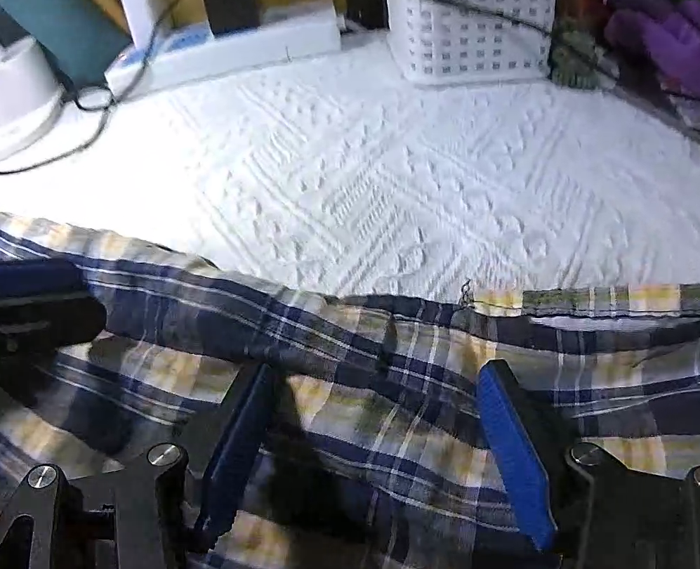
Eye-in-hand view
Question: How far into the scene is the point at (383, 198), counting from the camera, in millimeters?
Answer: 194 mm

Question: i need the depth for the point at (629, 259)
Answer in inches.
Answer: 6.1 in

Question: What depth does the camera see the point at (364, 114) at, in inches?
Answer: 9.3 in

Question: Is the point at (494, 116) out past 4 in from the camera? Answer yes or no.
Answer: yes

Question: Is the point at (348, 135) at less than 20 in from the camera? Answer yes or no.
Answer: yes

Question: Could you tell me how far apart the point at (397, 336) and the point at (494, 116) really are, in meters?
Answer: 0.157 m

